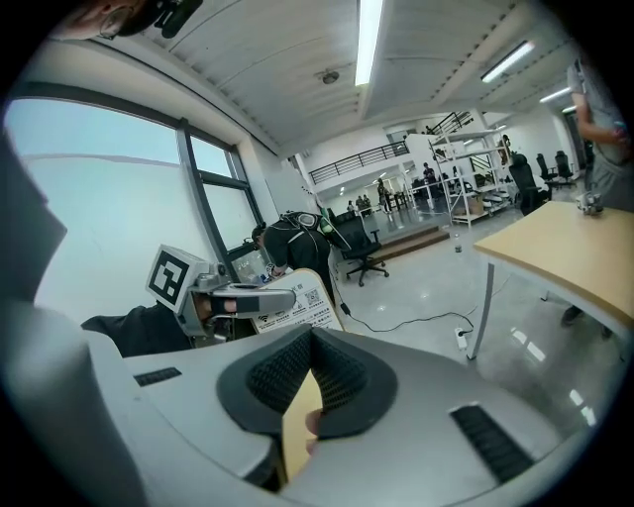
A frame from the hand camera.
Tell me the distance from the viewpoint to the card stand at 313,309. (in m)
It's about 0.193 m away.
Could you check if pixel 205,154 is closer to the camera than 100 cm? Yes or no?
No.
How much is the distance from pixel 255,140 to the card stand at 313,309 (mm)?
My estimate is 2671 mm.
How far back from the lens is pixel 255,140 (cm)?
Somewhere near 191.2 cm.
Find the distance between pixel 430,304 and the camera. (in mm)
1129 mm from the camera.
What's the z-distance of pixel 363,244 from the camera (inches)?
Its depth is about 89.5 in.
